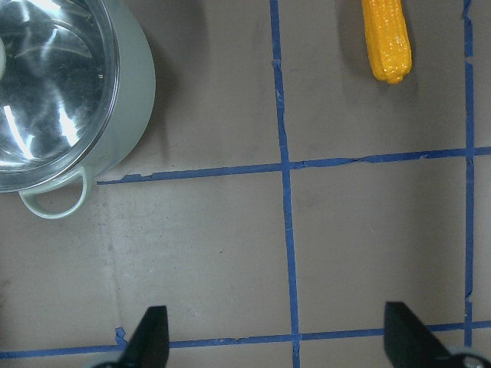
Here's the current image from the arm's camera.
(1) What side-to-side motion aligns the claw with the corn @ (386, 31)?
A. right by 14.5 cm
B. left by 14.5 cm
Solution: A. right by 14.5 cm
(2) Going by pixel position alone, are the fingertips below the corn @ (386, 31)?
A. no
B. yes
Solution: B. yes
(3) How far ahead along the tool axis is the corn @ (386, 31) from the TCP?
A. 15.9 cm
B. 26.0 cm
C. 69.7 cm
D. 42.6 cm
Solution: B. 26.0 cm
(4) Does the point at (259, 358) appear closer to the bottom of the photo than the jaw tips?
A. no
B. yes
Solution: B. yes
